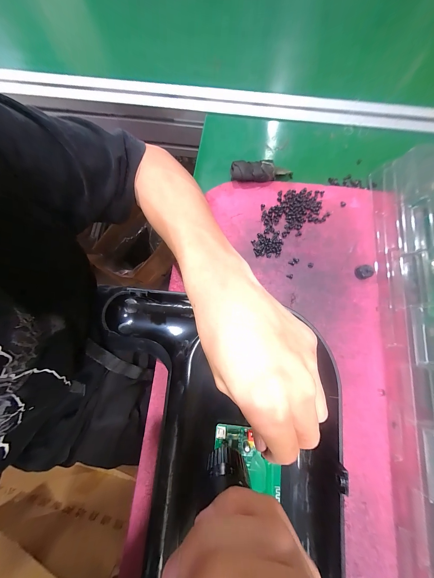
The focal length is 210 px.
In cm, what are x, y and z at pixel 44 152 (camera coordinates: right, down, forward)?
(-15.2, -12.0, 18.1)

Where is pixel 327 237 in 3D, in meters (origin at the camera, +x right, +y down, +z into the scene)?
(0.125, -0.058, 0.232)

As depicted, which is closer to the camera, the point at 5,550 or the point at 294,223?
the point at 294,223

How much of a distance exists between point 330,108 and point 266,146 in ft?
0.34

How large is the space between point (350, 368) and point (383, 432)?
0.201ft

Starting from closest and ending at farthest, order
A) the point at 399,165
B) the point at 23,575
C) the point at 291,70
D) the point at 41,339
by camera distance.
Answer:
the point at 399,165 < the point at 41,339 < the point at 23,575 < the point at 291,70

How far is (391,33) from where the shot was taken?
0.65m

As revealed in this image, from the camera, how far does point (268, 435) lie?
0.358 ft

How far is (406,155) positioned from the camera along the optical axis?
0.678 ft

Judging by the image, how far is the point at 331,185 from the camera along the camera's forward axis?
244 millimetres

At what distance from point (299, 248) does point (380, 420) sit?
7.25 inches

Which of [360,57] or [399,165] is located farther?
[360,57]

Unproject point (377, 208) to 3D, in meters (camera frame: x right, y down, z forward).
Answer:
(0.180, -0.091, 0.231)

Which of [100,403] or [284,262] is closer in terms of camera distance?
[284,262]

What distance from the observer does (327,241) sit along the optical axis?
0.758 ft

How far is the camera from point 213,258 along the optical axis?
15.1 cm

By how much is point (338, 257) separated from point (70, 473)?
907 millimetres

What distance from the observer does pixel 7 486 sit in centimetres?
54.4

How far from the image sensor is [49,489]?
55.3cm

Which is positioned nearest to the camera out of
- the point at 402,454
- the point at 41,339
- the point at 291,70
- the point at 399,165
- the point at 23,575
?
the point at 402,454

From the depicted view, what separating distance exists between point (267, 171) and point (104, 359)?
0.39 metres

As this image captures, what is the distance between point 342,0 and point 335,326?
80.4 cm

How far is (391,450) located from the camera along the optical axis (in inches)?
7.49
